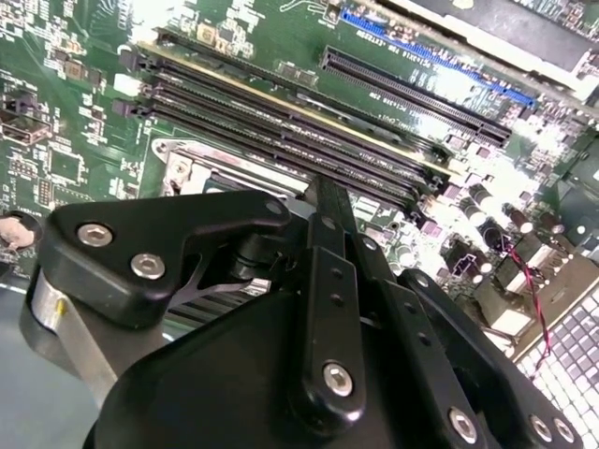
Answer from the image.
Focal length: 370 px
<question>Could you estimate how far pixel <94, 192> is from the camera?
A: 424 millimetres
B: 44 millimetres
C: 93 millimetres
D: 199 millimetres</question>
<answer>D: 199 millimetres</answer>
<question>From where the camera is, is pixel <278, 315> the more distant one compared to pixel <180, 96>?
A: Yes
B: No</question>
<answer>B: No</answer>
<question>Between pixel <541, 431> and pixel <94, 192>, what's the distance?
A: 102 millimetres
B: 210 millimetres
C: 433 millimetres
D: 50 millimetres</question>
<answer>B: 210 millimetres</answer>
